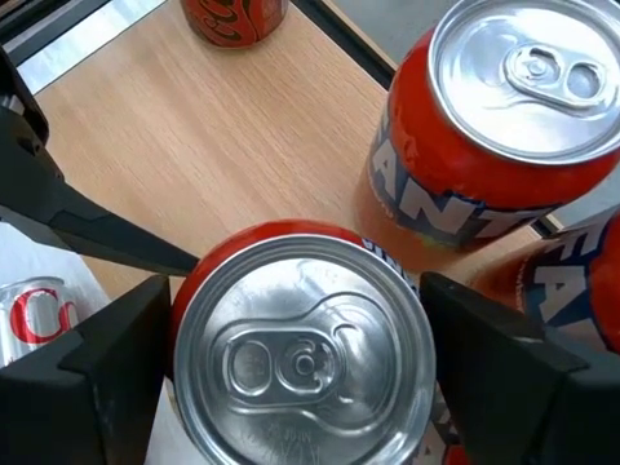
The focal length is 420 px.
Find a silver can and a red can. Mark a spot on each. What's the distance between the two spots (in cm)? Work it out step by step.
Silver can: at (305, 359), depth ≈ 8.7 cm
Red can: at (526, 88), depth ≈ 10.2 cm
Difference across the image ≈ 8.3 cm
Depth difference = 10.2 - 8.7 = 1.5 cm
Straight-line distance = sqrt(difference across the image^2 + depth difference^2) = sqrt(8.3^2 + 1.5^2) = 8.4 cm
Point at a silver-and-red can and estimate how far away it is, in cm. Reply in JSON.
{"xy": [32, 311], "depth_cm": 31.5}
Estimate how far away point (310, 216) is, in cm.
22.8
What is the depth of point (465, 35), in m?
0.110
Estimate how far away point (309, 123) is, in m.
0.242
